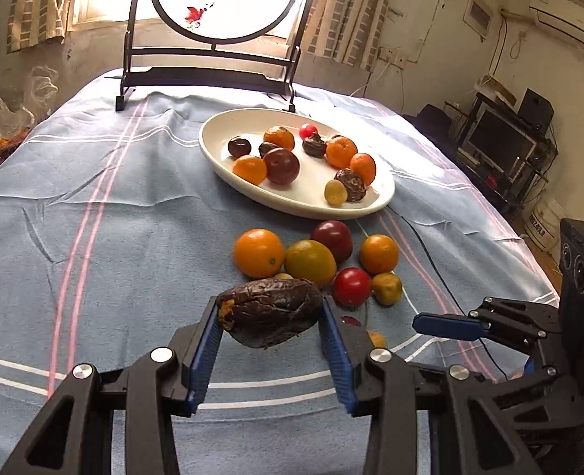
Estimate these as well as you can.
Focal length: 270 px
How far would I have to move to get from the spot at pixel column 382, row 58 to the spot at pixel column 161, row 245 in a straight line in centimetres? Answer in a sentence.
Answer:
distance from the spot at pixel column 382, row 58 to the spot at pixel column 161, row 245 is roughly 148.1cm
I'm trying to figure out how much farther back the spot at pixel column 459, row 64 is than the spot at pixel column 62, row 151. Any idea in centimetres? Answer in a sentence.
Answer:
Along the optical axis, the spot at pixel column 459, row 64 is offset behind the spot at pixel column 62, row 151 by 96.4cm.
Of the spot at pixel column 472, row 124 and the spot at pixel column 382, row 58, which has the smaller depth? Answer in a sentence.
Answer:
Of the spot at pixel column 472, row 124 and the spot at pixel column 382, row 58, the one in front from the camera's view is the spot at pixel column 382, row 58.
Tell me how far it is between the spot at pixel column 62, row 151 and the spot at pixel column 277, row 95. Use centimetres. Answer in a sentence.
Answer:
The Euclidean distance from the spot at pixel column 62, row 151 to the spot at pixel column 277, row 95 measures 52.6cm.
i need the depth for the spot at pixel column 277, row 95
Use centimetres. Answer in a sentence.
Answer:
The spot at pixel column 277, row 95 appears at a camera distance of 62.3cm.
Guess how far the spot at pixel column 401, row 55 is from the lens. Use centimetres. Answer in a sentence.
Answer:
The picture puts the spot at pixel column 401, row 55 at a depth of 116.4cm.
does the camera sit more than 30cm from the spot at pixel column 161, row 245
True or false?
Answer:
false
